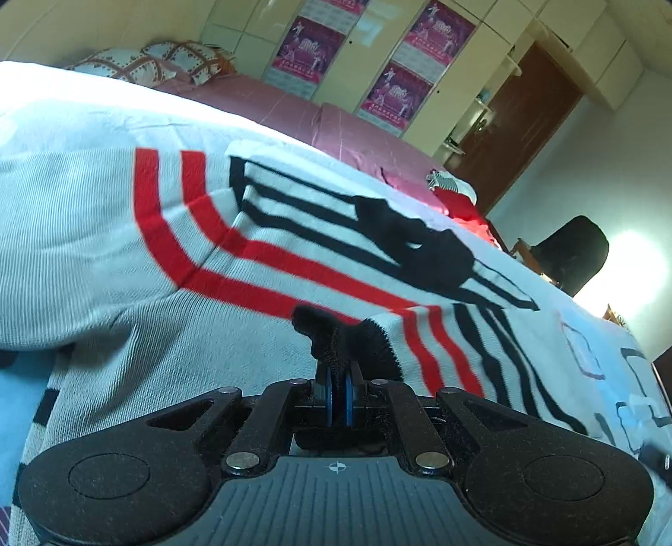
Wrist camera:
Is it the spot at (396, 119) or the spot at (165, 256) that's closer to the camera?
Going with the spot at (165, 256).

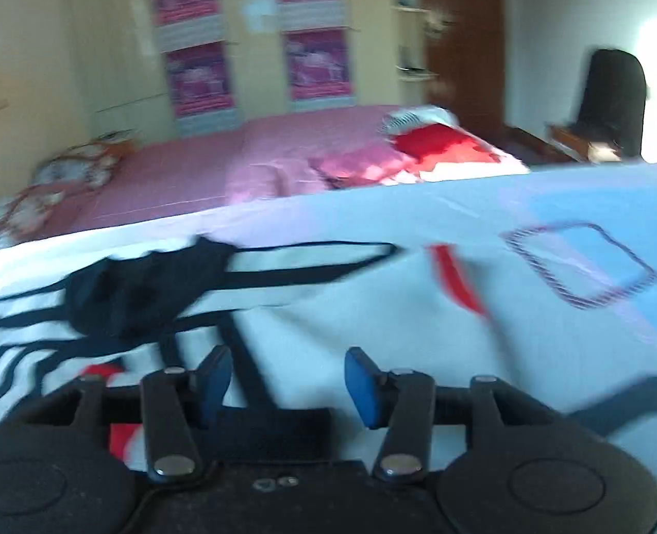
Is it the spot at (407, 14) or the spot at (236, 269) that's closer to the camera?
Going with the spot at (236, 269).

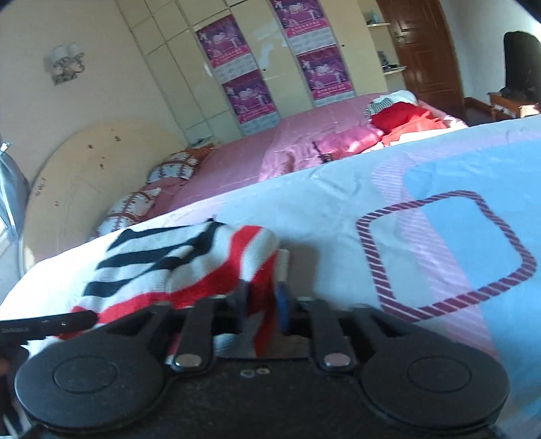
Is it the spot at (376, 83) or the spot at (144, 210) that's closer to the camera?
Going with the spot at (144, 210).

